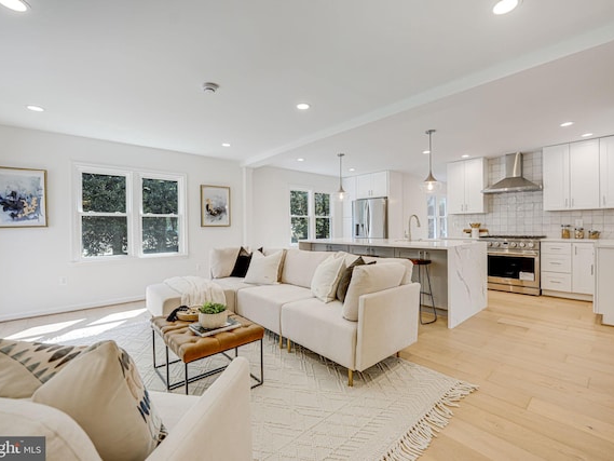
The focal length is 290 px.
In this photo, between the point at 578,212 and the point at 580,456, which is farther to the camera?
the point at 578,212

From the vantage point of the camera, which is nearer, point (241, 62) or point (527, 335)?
point (241, 62)

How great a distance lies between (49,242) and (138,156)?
1.75 meters

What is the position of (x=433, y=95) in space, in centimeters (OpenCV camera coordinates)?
(122, -130, 278)

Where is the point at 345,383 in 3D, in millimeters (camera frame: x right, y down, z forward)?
(299, 1167, 2212)

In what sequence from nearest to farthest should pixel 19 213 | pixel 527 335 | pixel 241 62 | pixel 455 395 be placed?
pixel 455 395 → pixel 241 62 → pixel 527 335 → pixel 19 213

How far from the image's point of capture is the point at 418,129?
391 centimetres

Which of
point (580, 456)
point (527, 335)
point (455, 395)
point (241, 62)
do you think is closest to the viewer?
point (580, 456)

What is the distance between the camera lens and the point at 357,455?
1538 mm

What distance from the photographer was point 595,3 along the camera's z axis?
5.57 ft

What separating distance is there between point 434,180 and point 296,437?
3.31m

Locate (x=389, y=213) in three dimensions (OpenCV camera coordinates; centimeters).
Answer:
(193, -40, 678)

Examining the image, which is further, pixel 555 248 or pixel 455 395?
pixel 555 248

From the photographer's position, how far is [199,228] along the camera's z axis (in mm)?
5487

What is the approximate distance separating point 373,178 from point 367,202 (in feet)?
1.97

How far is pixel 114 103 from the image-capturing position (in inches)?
125

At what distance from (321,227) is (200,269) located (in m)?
3.27

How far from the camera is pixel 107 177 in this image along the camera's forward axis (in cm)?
464

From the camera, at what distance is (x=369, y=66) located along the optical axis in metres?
2.42

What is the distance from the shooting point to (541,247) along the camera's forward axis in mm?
4629

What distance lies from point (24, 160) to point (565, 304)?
7762 mm

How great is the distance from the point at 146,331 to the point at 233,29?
10.5 feet

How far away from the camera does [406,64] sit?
7.78ft
